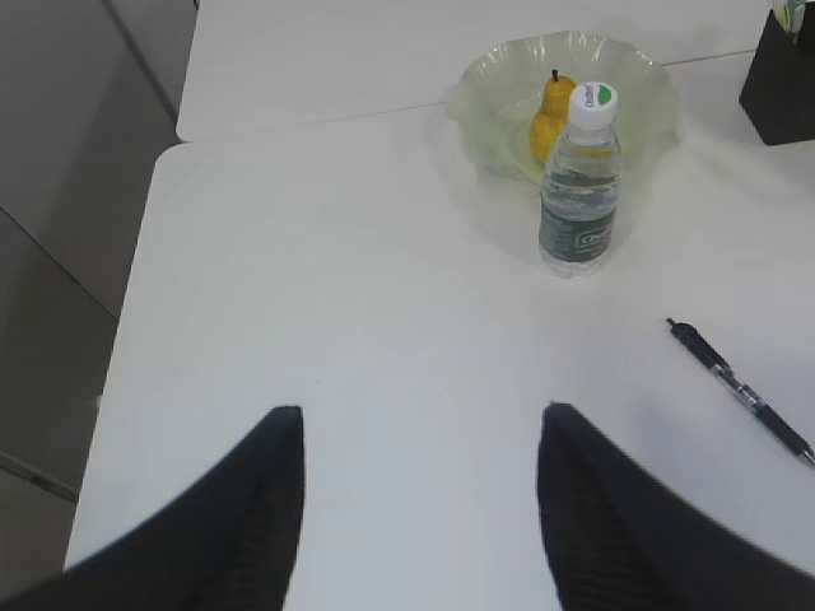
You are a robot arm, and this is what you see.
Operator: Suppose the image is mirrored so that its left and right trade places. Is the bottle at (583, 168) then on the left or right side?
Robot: left
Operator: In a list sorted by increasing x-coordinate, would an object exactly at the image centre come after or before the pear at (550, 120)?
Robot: before
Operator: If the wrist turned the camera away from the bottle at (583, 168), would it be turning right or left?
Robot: left
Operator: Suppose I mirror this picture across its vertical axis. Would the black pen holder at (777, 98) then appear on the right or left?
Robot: left
